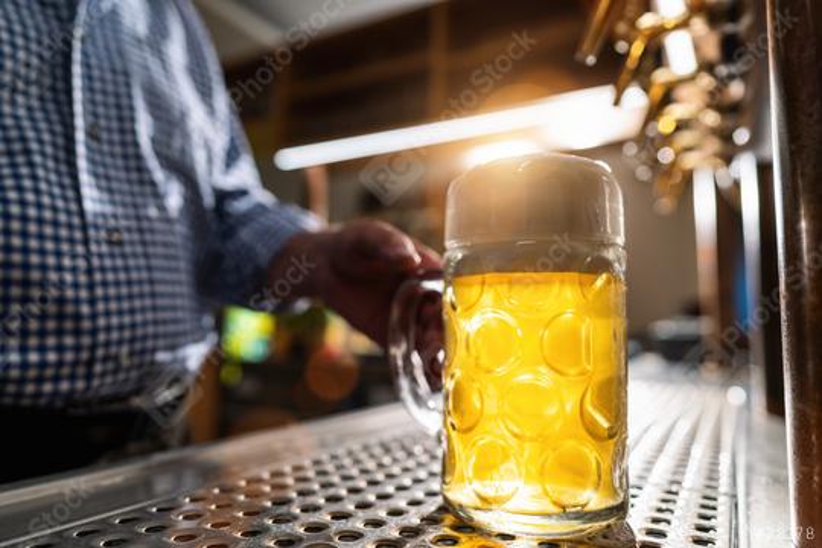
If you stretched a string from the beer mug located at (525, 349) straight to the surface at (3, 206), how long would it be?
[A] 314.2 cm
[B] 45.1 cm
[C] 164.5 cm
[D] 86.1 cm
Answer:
B
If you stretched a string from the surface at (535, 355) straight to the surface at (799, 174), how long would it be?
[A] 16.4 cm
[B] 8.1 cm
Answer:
A
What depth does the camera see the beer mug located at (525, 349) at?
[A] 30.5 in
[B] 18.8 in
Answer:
B
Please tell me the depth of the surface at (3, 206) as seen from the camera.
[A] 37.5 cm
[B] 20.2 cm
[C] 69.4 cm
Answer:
C
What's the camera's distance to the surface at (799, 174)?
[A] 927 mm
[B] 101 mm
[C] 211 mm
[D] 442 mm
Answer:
D
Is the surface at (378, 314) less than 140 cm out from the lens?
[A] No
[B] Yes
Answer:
B
